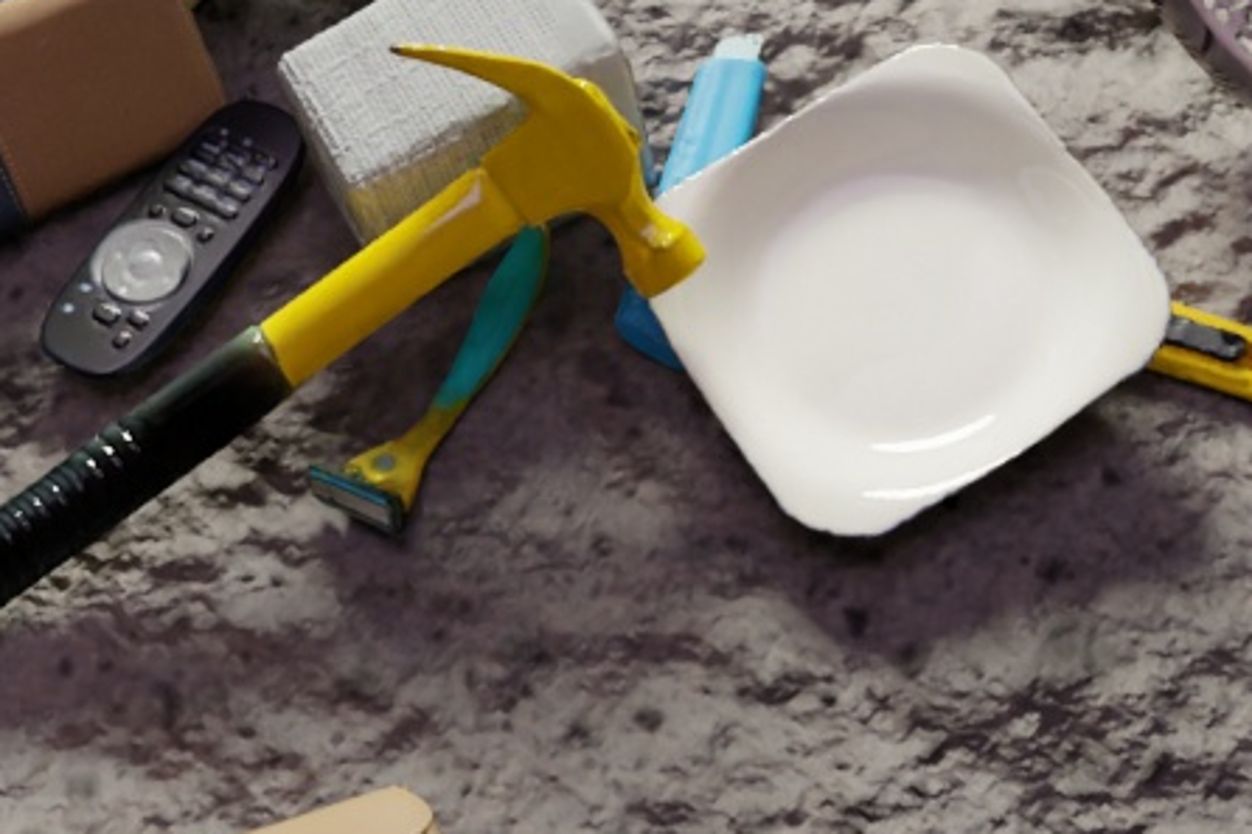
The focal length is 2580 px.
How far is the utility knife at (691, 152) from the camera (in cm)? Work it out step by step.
Edges: (741, 33), (642, 355)
True size across the line of sight ~ 13.1 cm
Size in the image = sqrt((741 - 642)**2 + (355 - 33)**2) = 337 px
Distance = focal length * true size / size in the image = 2580 * 13.1 / 337 = 100.3 cm
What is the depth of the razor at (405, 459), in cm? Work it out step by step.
Edges: (548, 235), (319, 497)
True size across the line of sight ~ 12.9 cm
Size in the image = sqrt((548 - 319)**2 + (497 - 235)**2) = 348 px
Distance = focal length * true size / size in the image = 2580 * 12.9 / 348 = 95.6 cm
